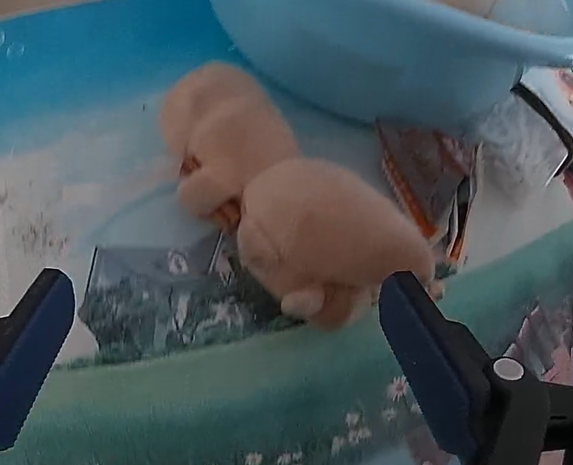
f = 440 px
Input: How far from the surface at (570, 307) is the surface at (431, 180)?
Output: 10.9 cm
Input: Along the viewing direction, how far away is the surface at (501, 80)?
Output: 17.7 cm
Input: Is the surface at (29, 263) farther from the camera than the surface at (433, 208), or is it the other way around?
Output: the surface at (433, 208)
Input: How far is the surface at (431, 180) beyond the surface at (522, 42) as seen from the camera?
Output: 5.6 cm
